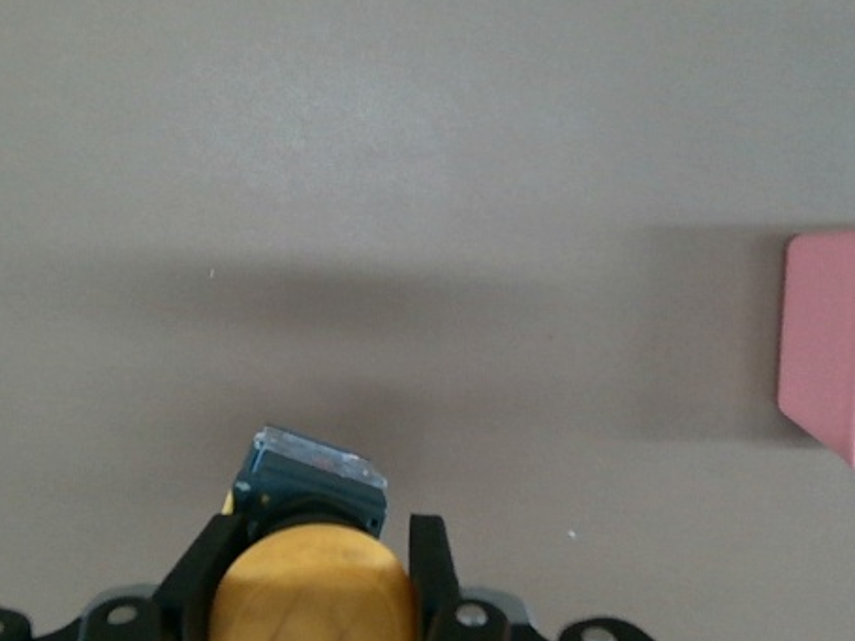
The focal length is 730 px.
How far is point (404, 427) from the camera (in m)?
0.367
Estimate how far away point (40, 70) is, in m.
0.338
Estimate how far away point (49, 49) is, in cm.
33.7
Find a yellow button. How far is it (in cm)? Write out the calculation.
Location: (310, 621)
Edges: (209, 628), (412, 628)
Size in the image = 412 - 209 = 203 px
Actual size ≈ 3.6 cm
Depth = focal length · actual size / size in the image = 730 · 3.6 / 203 = 12.9 cm
